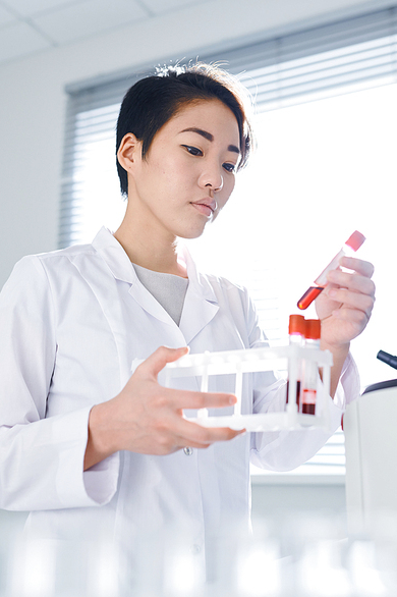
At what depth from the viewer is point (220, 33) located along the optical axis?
2372mm

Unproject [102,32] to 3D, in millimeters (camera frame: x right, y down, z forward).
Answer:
(-414, -1144, 2611)

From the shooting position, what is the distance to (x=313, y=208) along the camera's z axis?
2.12m

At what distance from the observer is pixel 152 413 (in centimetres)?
63

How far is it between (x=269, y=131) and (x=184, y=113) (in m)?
1.22

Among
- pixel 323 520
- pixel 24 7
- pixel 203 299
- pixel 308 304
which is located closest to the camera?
pixel 323 520

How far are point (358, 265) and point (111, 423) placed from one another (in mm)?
376

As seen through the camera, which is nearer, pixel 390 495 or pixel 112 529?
pixel 390 495

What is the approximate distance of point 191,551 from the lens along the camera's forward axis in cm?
33

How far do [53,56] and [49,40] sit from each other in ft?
0.26

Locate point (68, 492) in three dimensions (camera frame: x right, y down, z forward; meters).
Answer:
(-0.16, 0.23, 0.77)

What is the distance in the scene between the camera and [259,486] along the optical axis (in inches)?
79.8

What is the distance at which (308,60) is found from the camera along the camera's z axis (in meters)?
2.20

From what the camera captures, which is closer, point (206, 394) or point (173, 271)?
point (206, 394)

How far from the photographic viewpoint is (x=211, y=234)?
227 centimetres

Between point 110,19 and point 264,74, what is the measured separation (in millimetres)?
737

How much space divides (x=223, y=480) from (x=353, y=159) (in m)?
1.42

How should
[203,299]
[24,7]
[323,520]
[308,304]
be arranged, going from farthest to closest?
[24,7]
[203,299]
[308,304]
[323,520]

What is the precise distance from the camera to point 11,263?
8.64 feet

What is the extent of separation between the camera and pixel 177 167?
103 centimetres

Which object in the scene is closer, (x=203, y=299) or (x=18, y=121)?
(x=203, y=299)

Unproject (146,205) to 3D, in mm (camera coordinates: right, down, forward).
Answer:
(-96, -171, 1127)

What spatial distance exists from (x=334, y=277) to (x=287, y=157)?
149 cm
